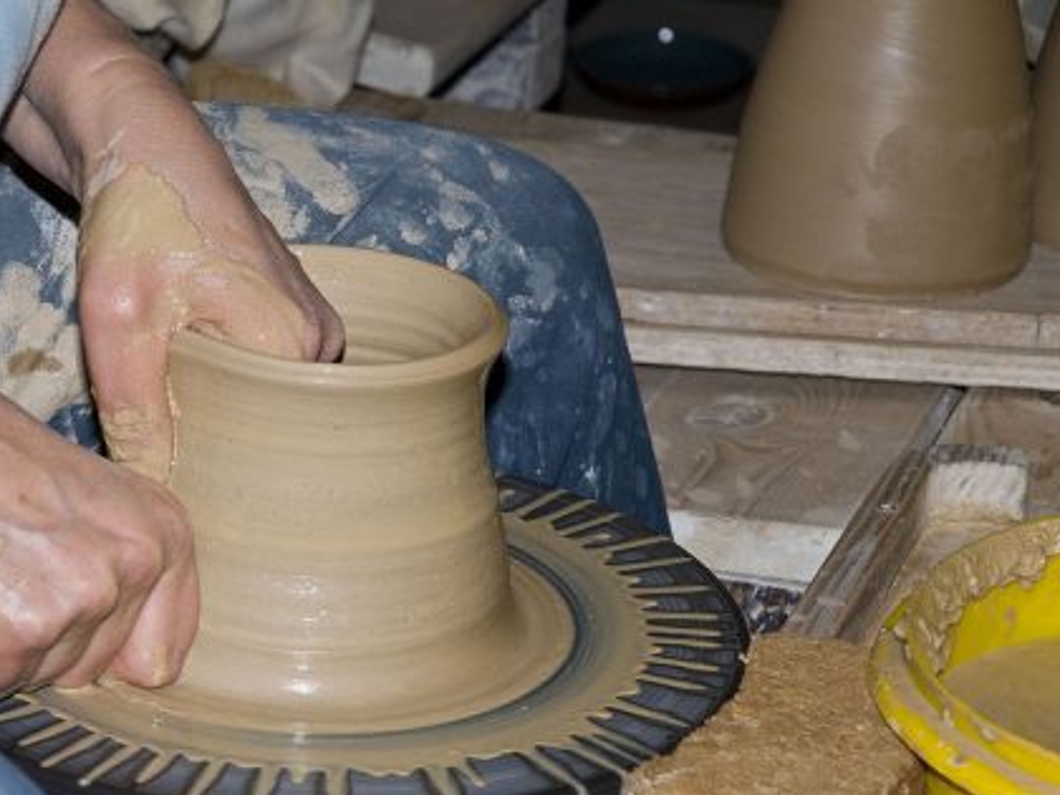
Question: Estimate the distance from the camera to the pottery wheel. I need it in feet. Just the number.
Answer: 4.5

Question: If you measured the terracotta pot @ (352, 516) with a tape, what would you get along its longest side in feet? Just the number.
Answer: 0.6

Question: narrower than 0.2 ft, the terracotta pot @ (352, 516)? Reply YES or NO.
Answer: NO

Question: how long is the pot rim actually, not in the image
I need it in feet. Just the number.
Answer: 0.4

